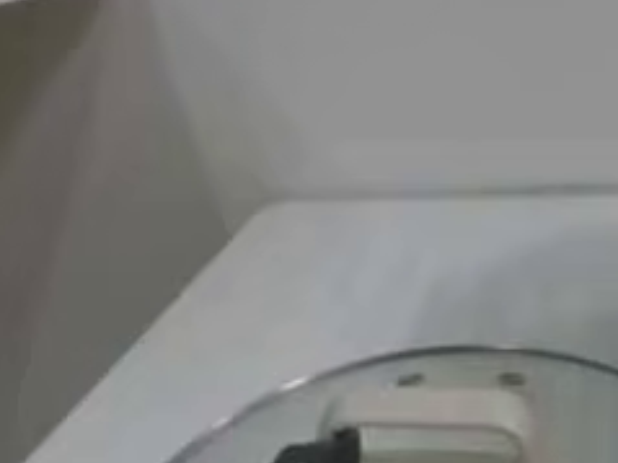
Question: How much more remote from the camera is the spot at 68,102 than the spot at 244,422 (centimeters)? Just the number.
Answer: 32.5

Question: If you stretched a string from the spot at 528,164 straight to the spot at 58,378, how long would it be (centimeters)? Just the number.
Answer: 52.6

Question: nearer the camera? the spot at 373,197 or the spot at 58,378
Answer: spot at 373,197

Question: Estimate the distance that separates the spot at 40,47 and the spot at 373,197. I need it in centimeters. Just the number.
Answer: 30.3

